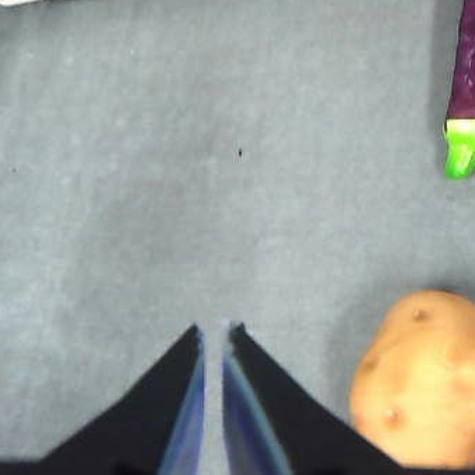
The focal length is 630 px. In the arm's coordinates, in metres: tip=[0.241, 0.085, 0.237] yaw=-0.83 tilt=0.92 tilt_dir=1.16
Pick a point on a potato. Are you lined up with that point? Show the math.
Potato: at (430, 377)
Spot straight below the gripper: (405, 432)
Error right in the image ~ 0.014 m
Error up in the image ~ 0.021 m
Image right, in the arm's axes = (cos(yaw), sin(yaw)) = (cos(-0.83), sin(-0.83)) = (0.675, -0.738)
Image up, in the arm's axes = (-sin(yaw), cos(yaw)) = (0.738, 0.675)
Move = error right * image right + error up * image up = 0.014 * (0.675, -0.738) + 0.021 * (0.738, 0.675) = (0.025, 0.004) m
New position = tip + move = (0.241, 0.085) + (0.025, 0.004) = (0.266, 0.089) m
Length of the move = sqrt(0.025**2 + 0.004**2) = 0.025 m
Lined up (within 0.02 m)? 0.025 >= 0.02, so no
